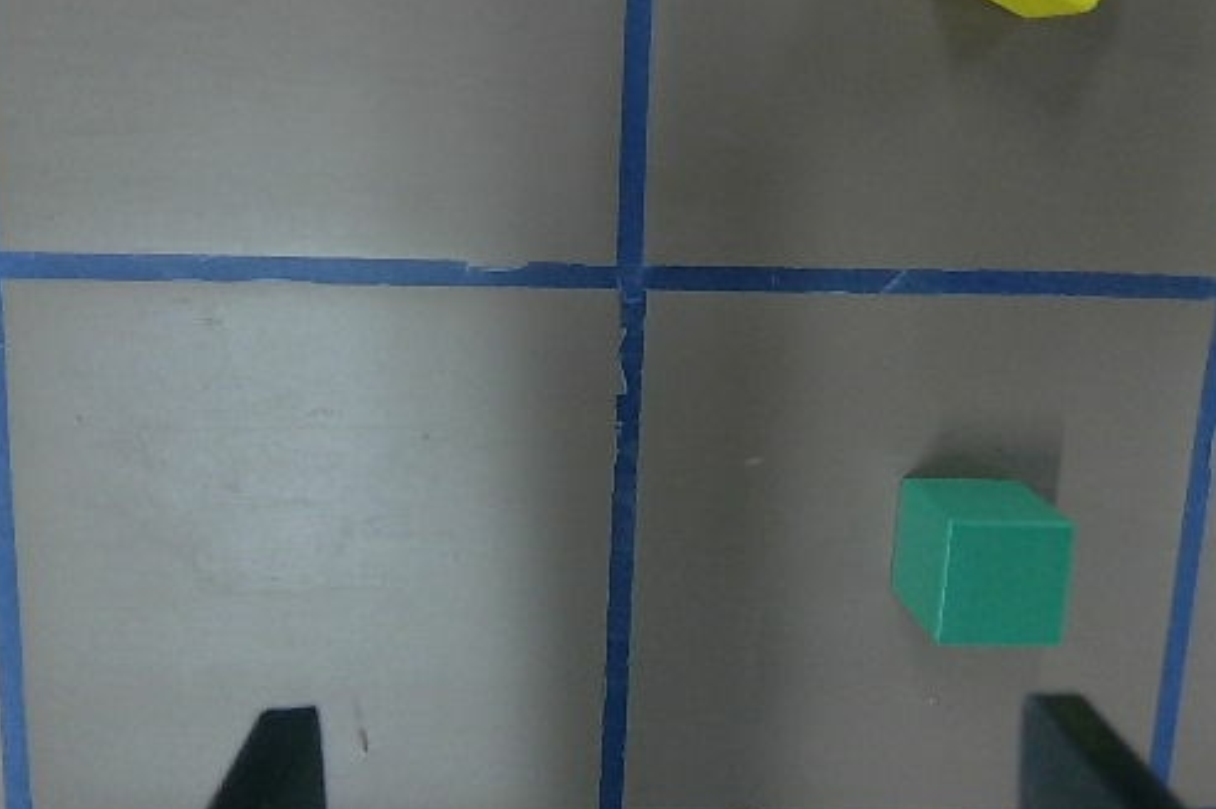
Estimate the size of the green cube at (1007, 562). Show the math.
True span ≈ 6.8 cm
Endpoints: (894, 562), (1071, 562)
Apparent span = 1071 - 894 = 177 px
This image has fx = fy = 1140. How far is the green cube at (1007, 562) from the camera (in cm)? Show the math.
Distance from the camera = focal length · true span / apparent span = 1140 · 6.8 / 177 = 43.8 cm
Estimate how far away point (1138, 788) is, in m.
0.120
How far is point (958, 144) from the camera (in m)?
0.440
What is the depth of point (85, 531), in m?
0.444
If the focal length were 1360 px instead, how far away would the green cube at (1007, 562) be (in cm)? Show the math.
Distance from the camera = focal length · true span / apparent span = 1360 · 6.8 / 177 = 52.2 cm
